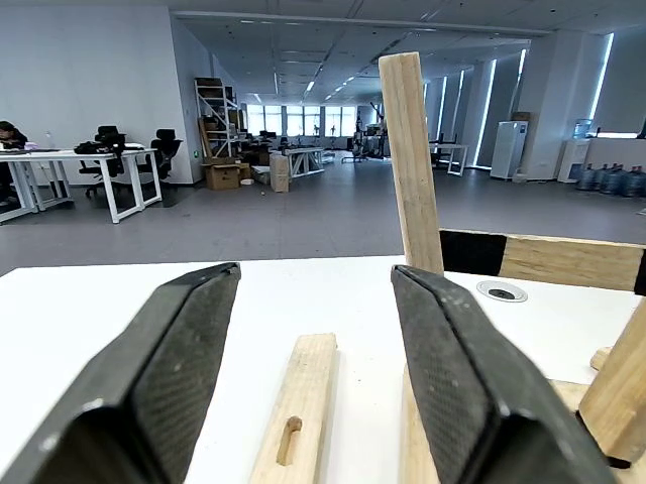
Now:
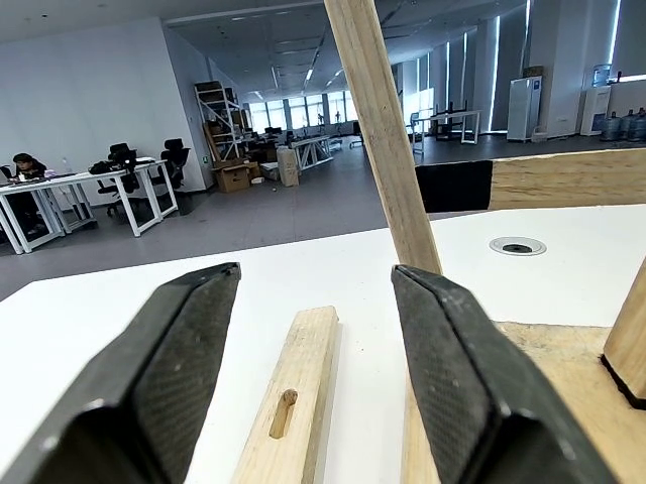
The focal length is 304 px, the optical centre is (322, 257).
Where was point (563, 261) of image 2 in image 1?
[542, 311]
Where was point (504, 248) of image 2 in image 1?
[489, 292]
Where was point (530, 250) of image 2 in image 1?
[513, 297]
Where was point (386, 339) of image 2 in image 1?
[381, 371]
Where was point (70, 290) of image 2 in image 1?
[57, 283]
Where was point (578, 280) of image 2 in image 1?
[555, 332]
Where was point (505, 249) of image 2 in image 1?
[490, 293]
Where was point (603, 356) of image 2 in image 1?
[577, 412]
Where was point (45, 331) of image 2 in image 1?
[32, 324]
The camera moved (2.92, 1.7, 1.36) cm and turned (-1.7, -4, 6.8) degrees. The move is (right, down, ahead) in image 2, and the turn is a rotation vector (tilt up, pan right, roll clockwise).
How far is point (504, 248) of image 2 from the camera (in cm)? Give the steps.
Match in image 1: (489, 292)
Lens distortion: small
Corrected for the turn = (489, 292) rotated by (1.7, 4, -6.8) degrees = (520, 262)
Parallax in x = 520 - 504 = 16 px
Pixels from centre = 520 - 322 = 198 px
Depth = (focal length * move right - pixels from centre * move ahead) / parallax = (304 * 2.92 - 198 * 1.36) / 16 = (887.68 - 269.28) / 16 = 618.4 / 16 = 38.6 cm
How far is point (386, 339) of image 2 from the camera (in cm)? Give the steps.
Match in image 1: (381, 371)
Lens distortion: small
Corrected for the turn = (381, 371) rotated by (1.7, 4, -6.8) degrees = (415, 354)
Parallax in x = 415 - 386 = 29 px
Pixels from centre = 415 - 322 = 93 px
Depth = (focal length * move right - pixels from centre * move ahead) / parallax = (304 * 2.92 - 93 * 1.36) / 29 = (887.68 - 126.48) / 29 = 761.2 / 29 = 26.2 cm
